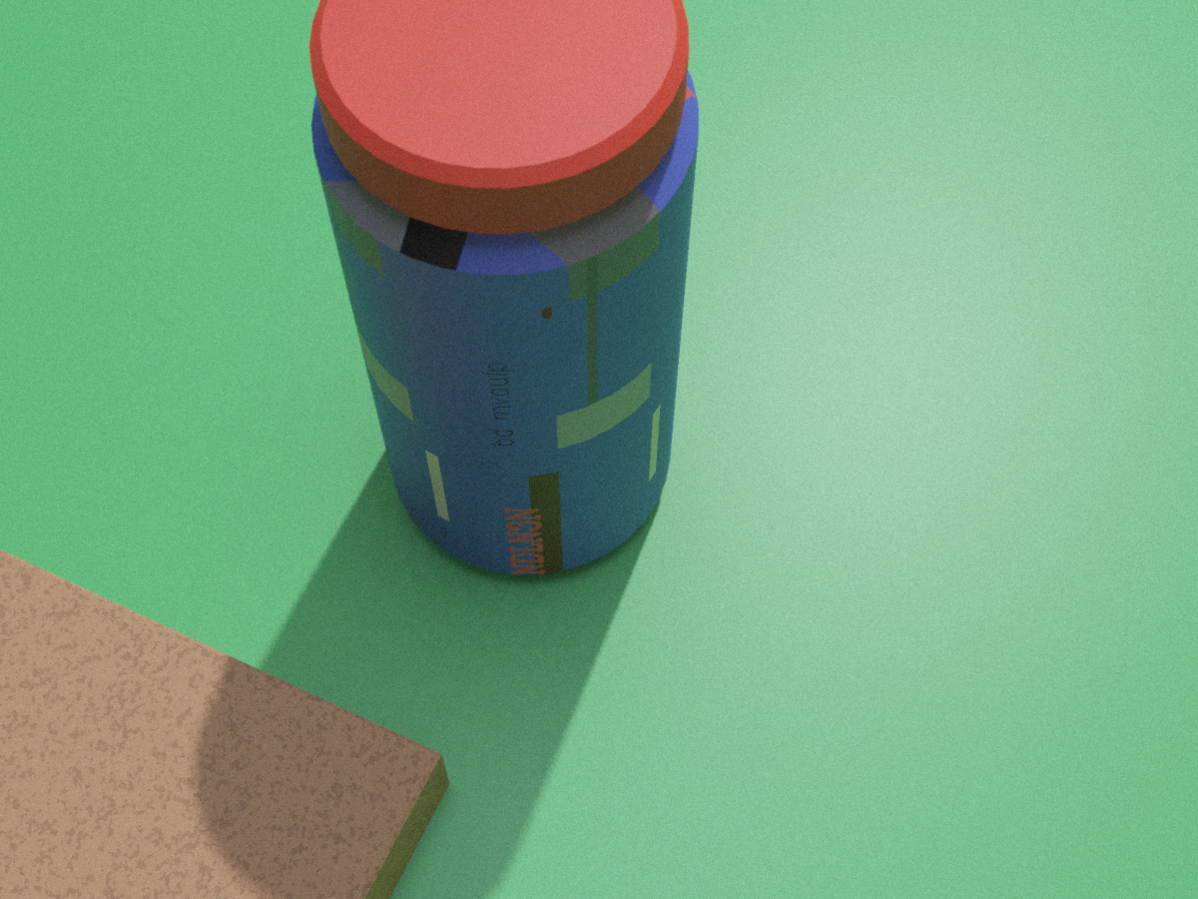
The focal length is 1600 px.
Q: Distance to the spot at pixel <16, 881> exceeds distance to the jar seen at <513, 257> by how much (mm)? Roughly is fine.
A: Around 53 millimetres.
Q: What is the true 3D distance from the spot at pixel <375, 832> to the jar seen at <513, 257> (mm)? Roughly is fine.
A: Around 120 millimetres.
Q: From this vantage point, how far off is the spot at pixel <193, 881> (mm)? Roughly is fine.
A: Around 295 millimetres.
